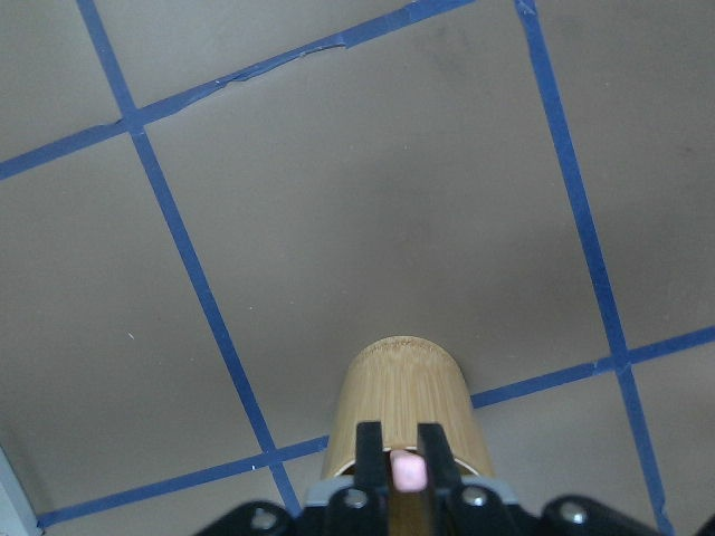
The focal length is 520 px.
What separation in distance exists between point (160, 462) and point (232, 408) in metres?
0.070

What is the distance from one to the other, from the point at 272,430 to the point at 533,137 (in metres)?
0.252

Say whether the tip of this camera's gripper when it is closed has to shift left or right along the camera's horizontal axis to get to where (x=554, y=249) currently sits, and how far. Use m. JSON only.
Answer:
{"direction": "right", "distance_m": 0.106}

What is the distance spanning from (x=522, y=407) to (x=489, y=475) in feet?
0.422

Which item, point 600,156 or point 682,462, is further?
point 682,462

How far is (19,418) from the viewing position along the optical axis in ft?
1.198

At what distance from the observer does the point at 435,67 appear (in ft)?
0.981

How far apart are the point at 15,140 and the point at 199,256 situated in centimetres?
13.5

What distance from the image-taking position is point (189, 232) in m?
0.330

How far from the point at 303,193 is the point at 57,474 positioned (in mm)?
272

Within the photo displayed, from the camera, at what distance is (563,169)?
306 millimetres

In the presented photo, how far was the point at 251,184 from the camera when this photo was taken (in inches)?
12.62

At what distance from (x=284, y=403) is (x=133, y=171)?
17.8cm

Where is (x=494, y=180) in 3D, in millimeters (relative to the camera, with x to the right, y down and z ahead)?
(80, -52, 310)

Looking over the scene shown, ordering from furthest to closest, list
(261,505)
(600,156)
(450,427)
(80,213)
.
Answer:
1. (80,213)
2. (600,156)
3. (450,427)
4. (261,505)

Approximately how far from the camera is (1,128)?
323 millimetres

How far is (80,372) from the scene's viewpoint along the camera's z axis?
354 mm

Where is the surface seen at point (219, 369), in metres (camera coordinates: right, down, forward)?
(-0.094, 0.067, 0.347)

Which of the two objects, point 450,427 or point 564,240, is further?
point 564,240

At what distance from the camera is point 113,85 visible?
1.030 ft

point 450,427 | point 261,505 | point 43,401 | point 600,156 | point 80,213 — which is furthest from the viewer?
point 43,401

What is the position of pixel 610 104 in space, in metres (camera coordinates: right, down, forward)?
(0.143, -0.094, 0.296)

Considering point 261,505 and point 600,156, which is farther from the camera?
point 600,156

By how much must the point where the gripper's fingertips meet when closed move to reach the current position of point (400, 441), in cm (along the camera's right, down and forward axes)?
(0.5, 1.3, 5.2)

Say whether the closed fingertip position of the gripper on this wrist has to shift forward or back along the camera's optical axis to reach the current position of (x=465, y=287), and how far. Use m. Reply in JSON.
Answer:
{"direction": "forward", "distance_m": 0.164}

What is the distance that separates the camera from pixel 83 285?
34.1 cm

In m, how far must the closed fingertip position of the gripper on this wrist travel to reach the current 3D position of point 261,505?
0.062
